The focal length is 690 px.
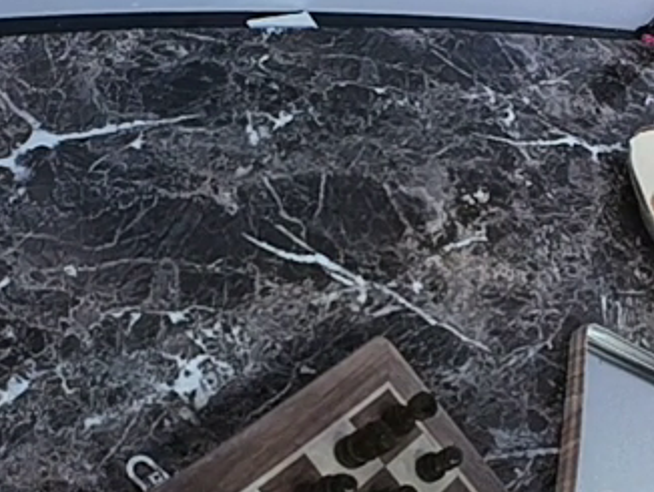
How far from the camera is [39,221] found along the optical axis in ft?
1.143

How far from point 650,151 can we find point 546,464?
0.351 metres

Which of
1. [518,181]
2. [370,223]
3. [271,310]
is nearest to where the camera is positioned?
[271,310]

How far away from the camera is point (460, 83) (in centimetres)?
56.3

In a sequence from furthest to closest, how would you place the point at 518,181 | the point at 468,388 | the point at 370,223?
the point at 518,181 → the point at 370,223 → the point at 468,388

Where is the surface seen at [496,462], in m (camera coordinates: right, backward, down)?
(0.101, -0.391, 0.131)

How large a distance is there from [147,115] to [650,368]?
15.82 inches

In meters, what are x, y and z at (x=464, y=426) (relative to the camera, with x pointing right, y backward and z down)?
(0.081, -0.395, 0.108)

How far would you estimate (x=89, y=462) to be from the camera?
11.83 inches

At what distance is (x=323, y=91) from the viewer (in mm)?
489

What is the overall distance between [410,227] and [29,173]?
243 mm

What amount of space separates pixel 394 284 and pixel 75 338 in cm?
19.6

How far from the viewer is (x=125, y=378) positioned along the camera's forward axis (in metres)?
0.328

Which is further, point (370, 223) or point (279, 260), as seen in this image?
point (370, 223)

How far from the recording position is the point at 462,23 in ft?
2.108

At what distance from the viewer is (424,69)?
1.815ft

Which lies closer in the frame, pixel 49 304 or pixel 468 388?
pixel 49 304

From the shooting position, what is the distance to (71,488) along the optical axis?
0.953ft

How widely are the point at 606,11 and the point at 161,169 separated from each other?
2.033ft

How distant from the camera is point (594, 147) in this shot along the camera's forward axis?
1.982 feet

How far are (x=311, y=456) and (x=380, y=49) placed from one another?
34.4cm

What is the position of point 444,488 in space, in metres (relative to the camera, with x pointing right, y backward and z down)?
(0.060, -0.341, 0.127)

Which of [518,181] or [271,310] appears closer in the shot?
[271,310]
